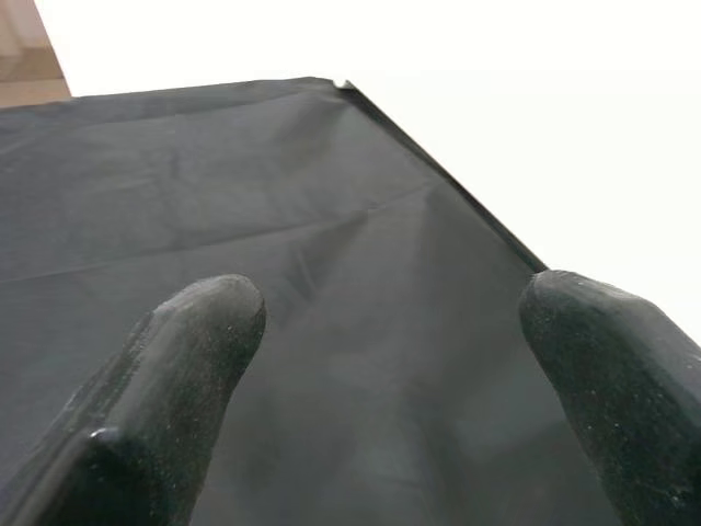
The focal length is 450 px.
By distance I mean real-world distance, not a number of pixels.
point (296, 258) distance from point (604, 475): 12 inches
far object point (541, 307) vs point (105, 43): point (105, 43)
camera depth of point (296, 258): 14 inches
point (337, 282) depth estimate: 14 inches
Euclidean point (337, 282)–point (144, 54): 14 inches
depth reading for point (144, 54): 19 inches
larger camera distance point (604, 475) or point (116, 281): point (116, 281)
